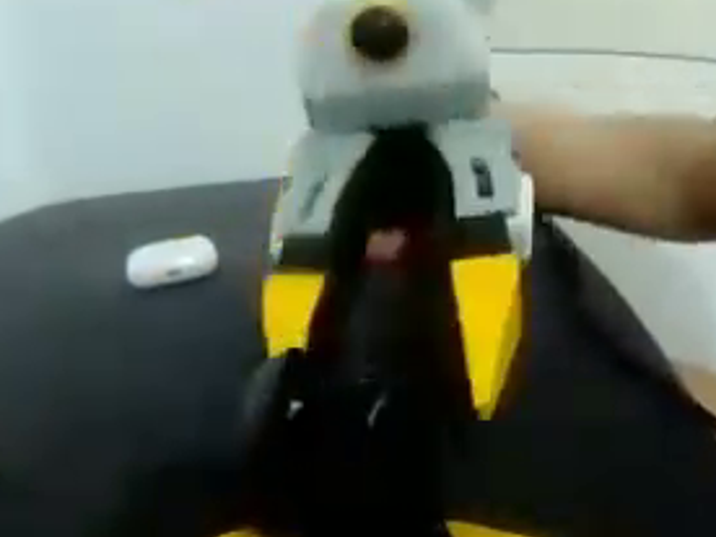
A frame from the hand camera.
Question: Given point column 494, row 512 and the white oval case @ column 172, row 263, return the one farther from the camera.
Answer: the white oval case @ column 172, row 263

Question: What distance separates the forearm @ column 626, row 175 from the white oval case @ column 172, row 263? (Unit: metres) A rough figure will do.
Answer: 0.27 metres

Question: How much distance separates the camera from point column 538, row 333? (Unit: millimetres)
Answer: 222 millimetres

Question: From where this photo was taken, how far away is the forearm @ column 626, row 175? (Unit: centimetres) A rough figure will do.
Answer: 28 centimetres

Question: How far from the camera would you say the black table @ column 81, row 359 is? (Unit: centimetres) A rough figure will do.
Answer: 23 centimetres

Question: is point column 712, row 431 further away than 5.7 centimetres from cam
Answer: yes

